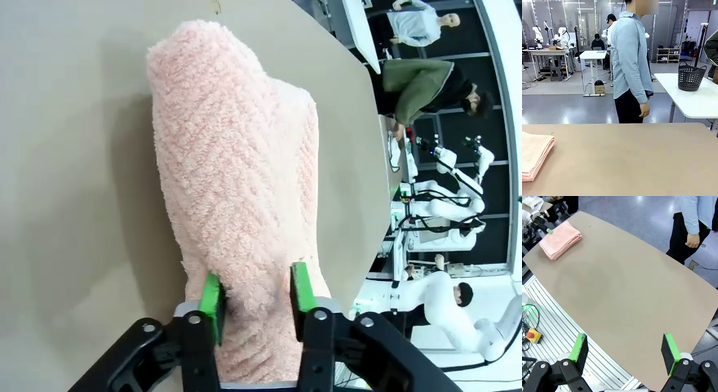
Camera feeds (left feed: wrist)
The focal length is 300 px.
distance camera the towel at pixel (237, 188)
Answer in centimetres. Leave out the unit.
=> 14.1
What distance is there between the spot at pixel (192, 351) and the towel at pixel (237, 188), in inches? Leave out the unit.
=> 3.1
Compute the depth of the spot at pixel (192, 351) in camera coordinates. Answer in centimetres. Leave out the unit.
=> 8.7
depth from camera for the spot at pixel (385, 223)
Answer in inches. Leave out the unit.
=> 38.8
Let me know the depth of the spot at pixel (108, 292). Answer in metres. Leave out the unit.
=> 0.159
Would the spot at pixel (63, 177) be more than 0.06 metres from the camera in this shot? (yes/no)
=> Yes
